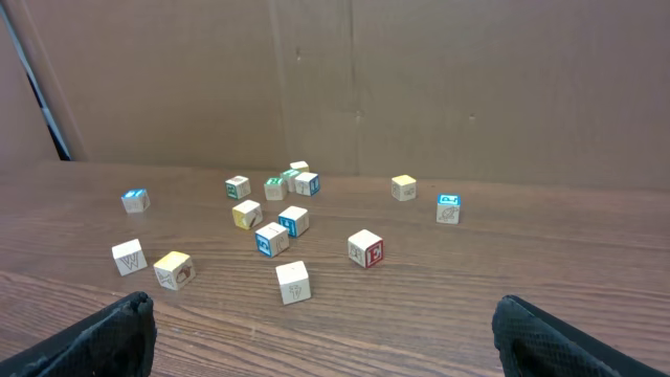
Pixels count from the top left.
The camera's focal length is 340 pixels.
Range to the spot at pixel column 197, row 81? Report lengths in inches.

27.4

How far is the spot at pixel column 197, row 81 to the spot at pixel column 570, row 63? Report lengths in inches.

25.8

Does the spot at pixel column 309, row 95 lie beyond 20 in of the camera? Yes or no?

Yes

